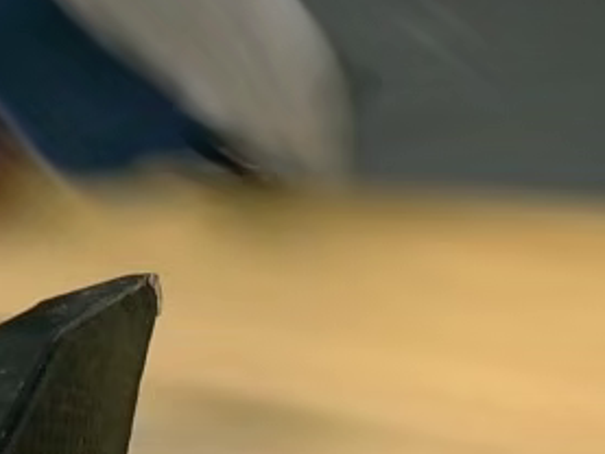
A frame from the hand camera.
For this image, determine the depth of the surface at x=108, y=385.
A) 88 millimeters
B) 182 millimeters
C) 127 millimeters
A
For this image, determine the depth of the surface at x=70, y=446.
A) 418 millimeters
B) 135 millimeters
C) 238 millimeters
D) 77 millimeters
D
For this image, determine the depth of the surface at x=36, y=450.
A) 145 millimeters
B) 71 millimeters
B
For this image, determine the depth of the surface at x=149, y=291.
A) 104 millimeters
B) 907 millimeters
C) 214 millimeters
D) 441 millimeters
A
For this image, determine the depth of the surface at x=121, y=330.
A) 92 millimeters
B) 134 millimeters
A
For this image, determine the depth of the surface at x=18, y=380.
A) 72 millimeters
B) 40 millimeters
A
